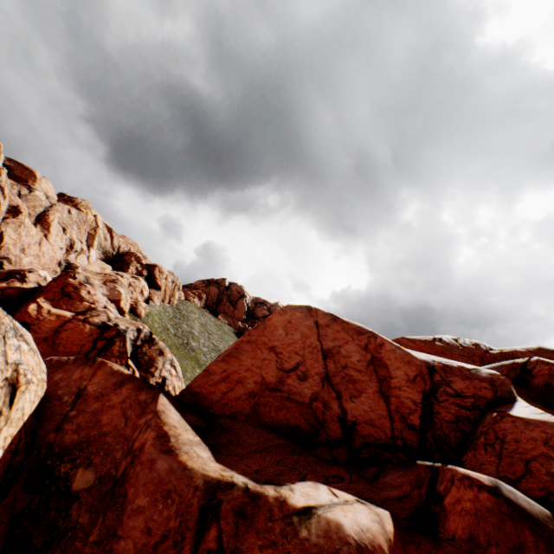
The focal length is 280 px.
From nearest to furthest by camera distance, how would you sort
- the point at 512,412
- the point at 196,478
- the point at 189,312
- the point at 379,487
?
1. the point at 196,478
2. the point at 379,487
3. the point at 512,412
4. the point at 189,312

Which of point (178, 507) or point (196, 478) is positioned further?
point (196, 478)

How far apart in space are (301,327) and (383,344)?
615cm

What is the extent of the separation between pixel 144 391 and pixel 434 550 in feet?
40.2

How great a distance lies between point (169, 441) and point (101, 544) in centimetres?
295

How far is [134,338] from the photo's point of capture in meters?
18.7

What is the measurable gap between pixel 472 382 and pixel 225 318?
5664 centimetres

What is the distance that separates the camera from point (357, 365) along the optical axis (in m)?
19.8

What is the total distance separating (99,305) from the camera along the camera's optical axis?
747 inches

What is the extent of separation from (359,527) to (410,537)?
2618mm

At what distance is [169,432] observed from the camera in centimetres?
1041

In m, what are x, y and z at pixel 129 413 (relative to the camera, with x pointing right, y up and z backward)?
(-6.39, -5.91, -12.00)

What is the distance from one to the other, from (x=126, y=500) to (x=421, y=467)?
1070 centimetres

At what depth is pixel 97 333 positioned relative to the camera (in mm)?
16969

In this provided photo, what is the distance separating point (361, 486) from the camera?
1092cm

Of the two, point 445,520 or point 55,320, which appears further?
point 55,320

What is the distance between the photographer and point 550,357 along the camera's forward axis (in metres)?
23.7

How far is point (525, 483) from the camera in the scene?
10859mm

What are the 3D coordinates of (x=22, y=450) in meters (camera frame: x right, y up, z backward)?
(-9.37, -6.40, -10.22)

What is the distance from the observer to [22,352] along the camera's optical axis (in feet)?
33.9

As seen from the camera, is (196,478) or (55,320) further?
(55,320)

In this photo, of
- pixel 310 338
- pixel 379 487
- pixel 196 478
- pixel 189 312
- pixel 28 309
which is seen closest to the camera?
pixel 196 478

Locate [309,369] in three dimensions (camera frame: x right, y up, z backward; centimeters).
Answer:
(233, -660, -1984)
